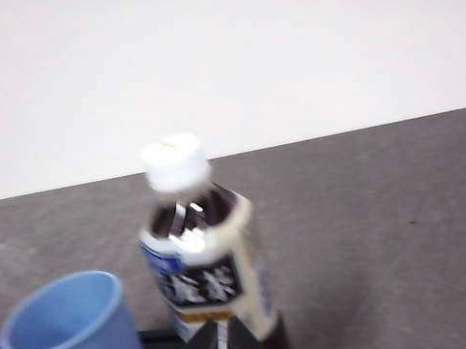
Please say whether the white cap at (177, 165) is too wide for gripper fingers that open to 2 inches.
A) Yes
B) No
B)

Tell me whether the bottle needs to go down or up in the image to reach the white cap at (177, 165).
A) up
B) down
A)

